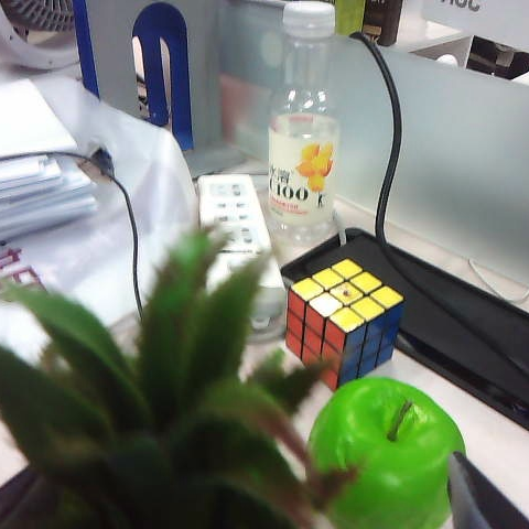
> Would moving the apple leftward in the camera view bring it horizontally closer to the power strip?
yes
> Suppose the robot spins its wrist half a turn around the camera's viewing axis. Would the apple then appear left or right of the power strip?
left
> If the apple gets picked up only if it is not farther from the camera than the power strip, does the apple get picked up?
yes
